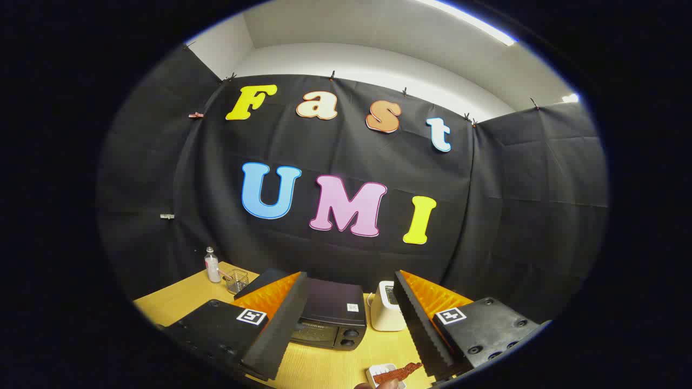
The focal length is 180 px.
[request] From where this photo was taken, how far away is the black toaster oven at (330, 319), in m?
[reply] I'd estimate 0.330 meters.
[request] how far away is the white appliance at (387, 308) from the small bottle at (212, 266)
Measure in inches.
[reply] It's about 27.9 inches.
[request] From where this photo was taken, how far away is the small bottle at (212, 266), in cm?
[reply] About 52.9 centimeters from the camera.
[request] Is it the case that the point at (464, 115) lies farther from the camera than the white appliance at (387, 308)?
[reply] yes
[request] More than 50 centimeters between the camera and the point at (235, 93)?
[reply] yes
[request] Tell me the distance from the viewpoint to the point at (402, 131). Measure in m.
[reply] Looks like 0.987 meters.
